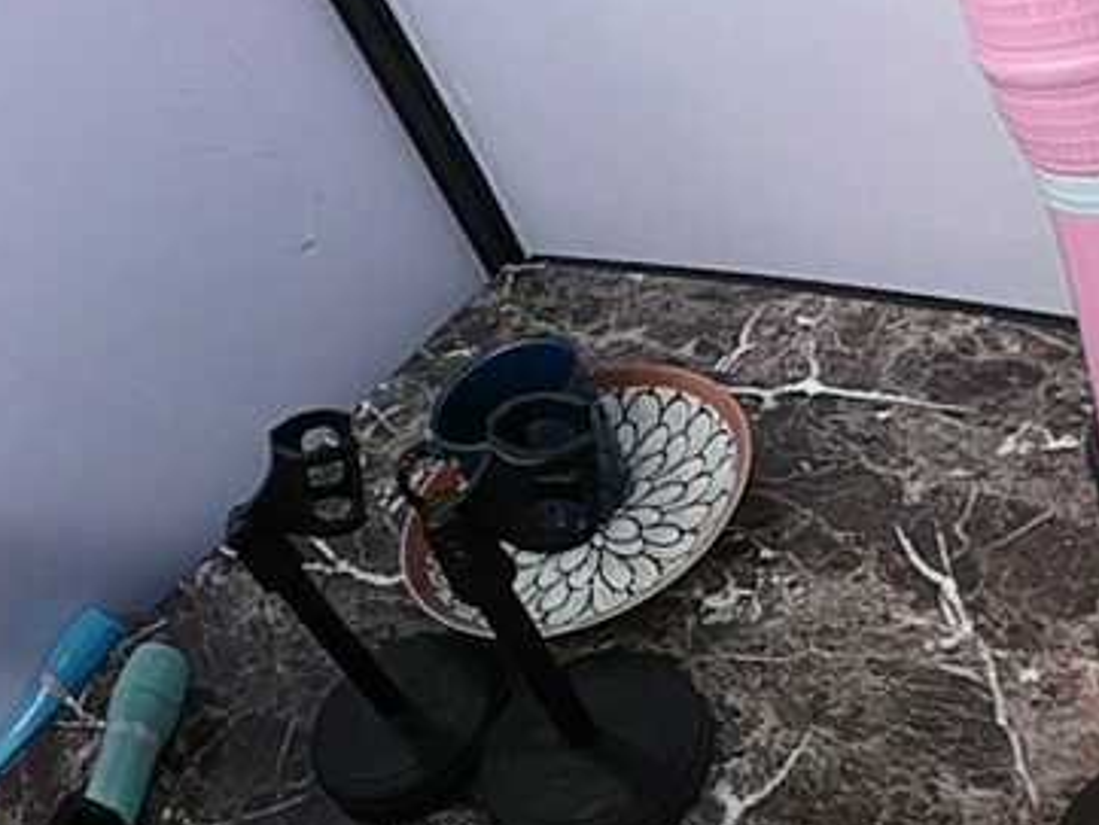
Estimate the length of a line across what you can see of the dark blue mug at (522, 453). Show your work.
Actual size ~ 5.4 cm
Opposite edges: (465, 482), (604, 413)
Apparent size = sqrt((604 - 465)**2 + (482 - 413)**2) = 155 px
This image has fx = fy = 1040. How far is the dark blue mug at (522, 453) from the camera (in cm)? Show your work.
Distance = focal length * actual size / apparent size = 1040 * 5.4 / 155 = 36.2 cm
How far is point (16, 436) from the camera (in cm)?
71.8
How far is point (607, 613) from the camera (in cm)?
49.0
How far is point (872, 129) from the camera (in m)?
0.55
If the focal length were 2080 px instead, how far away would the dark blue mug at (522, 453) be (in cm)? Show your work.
Distance = focal length * actual size / apparent size = 2080 * 5.4 / 155 = 72.5 cm
